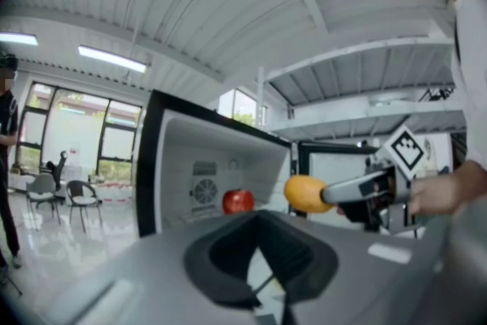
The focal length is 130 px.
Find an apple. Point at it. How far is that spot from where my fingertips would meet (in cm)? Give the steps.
Where the fingertips would meet: at (264, 206), depth ≈ 11.0 cm
Apple: at (238, 201), depth ≈ 27.3 cm
Ahead = object depth - fingertip depth = 27.3 - 11.0 = 16.3 cm
Right of the fingertips ≈ -4.6 cm
Down from the fingertips ≈ 6.8 cm
Distance = sqrt(ahead^2 + right^2 + down^2) = sqrt(16.3^2 + (-4.6)^2 + 6.8^2) = 18.3 cm
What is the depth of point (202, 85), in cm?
265.0
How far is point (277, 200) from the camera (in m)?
0.416
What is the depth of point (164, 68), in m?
1.946
